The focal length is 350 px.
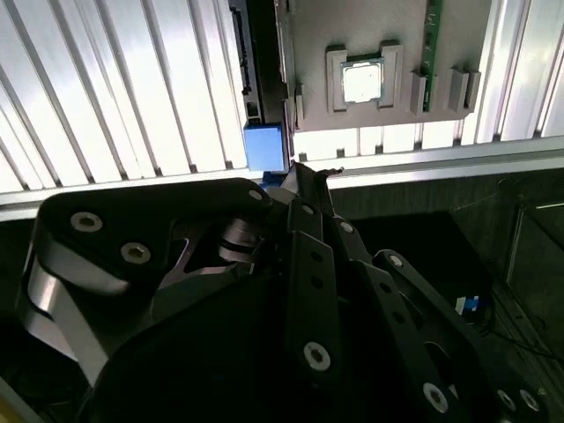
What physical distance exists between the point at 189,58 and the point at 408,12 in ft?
0.641

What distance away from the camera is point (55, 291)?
0.240 feet

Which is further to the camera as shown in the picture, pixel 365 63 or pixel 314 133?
pixel 314 133

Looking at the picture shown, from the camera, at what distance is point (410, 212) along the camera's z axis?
1348 mm

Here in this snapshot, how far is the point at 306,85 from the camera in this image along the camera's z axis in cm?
32.1

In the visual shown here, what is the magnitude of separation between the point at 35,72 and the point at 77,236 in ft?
1.148

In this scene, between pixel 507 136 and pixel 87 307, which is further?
pixel 507 136

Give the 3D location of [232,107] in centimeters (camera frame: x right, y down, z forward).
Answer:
(-4.8, -10.1, 34.3)

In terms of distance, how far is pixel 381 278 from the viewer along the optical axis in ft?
0.319

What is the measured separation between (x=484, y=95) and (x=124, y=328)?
1.205ft

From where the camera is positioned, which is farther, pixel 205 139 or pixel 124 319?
pixel 205 139

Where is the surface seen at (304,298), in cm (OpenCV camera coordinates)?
(0.5, 2.0, 7.7)

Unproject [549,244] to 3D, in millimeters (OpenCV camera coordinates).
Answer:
(1063, 139, 1365)

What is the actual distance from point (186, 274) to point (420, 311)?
0.070m

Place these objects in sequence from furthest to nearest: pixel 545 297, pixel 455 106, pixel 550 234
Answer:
pixel 545 297 > pixel 550 234 > pixel 455 106

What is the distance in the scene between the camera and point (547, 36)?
0.984 ft

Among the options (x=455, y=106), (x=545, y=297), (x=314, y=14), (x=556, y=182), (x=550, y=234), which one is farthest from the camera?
(x=545, y=297)

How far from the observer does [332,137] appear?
0.357 m

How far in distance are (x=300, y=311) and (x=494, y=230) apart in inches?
61.27

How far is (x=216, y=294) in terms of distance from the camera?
0.253 feet

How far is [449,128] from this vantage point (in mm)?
347

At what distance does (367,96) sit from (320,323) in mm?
281

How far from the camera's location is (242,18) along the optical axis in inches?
6.48
